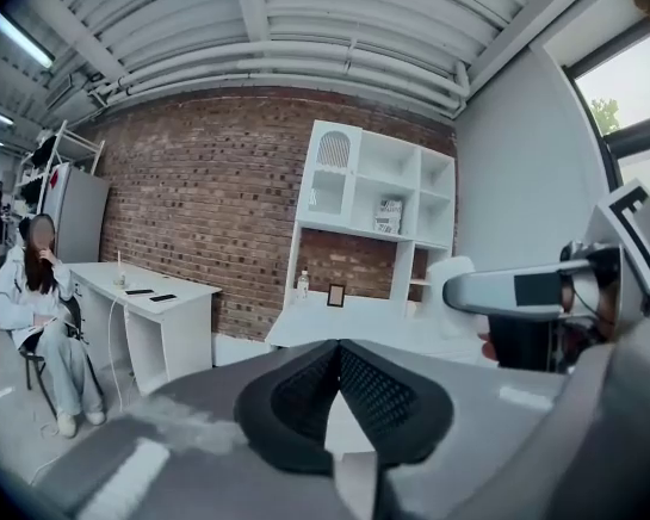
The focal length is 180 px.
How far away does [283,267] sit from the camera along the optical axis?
123.5 centimetres

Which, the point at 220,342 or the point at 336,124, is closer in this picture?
the point at 336,124

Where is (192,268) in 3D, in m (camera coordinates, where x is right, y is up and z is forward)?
(-1.006, -0.082, 1.203)

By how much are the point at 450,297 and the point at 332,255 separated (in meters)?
1.127

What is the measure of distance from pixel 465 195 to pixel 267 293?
1.773m

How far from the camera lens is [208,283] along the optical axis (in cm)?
121.4

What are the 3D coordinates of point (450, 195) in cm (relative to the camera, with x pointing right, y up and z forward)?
(83.1, 42.3, 99.3)

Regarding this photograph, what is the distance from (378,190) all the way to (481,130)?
111.8cm

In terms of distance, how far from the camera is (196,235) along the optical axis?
119.3 centimetres

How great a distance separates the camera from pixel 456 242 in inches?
52.02

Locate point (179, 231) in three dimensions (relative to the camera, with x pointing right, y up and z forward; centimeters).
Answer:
(-114.1, 20.1, 118.3)

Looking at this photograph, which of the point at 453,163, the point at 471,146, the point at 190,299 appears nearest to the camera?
the point at 190,299

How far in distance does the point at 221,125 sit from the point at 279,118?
505 mm

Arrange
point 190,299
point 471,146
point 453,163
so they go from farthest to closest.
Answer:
point 471,146 > point 453,163 > point 190,299

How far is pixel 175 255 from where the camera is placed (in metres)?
1.191

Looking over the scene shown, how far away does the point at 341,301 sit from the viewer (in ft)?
3.835

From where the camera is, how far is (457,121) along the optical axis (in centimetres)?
119.9

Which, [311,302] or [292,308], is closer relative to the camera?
[292,308]

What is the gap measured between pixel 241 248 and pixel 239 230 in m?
0.130

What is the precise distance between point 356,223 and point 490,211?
1013 mm

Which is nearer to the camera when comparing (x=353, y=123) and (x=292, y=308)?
(x=292, y=308)

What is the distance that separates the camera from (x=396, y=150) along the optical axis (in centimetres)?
102.9

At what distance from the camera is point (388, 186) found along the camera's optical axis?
99.8cm
